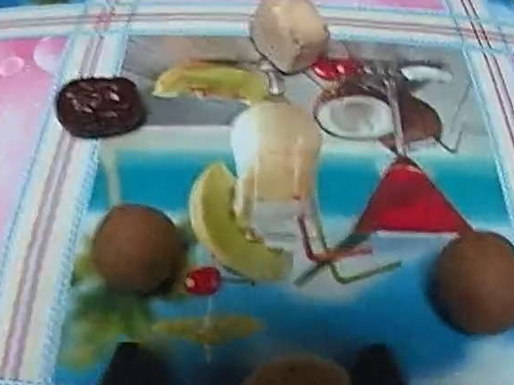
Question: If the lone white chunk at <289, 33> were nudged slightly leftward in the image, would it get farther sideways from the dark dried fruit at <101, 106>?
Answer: no

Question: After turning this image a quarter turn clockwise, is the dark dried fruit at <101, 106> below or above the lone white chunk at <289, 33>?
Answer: above

